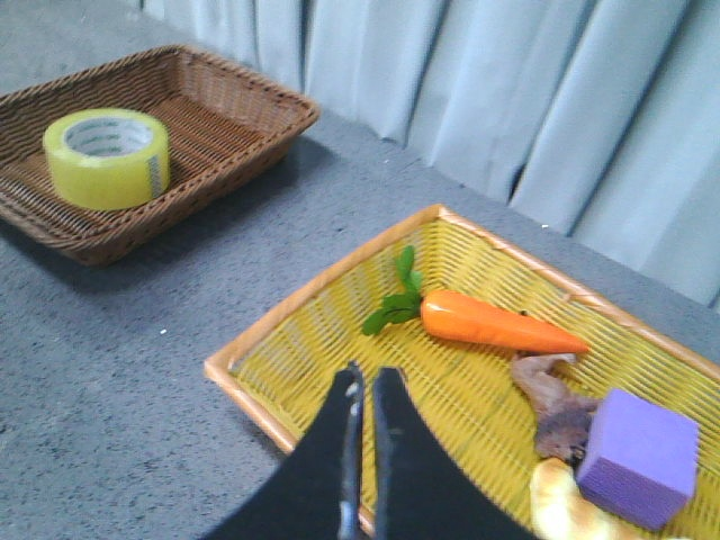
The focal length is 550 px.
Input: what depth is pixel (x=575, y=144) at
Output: 58.2 cm
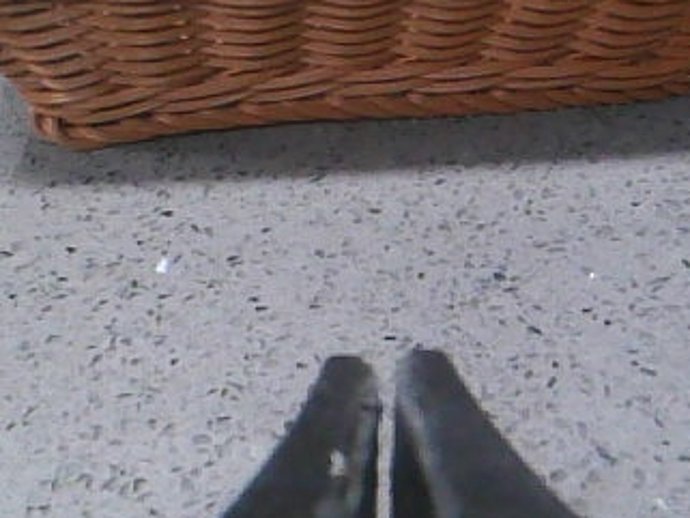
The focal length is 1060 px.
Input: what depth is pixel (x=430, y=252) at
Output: 21.9 cm
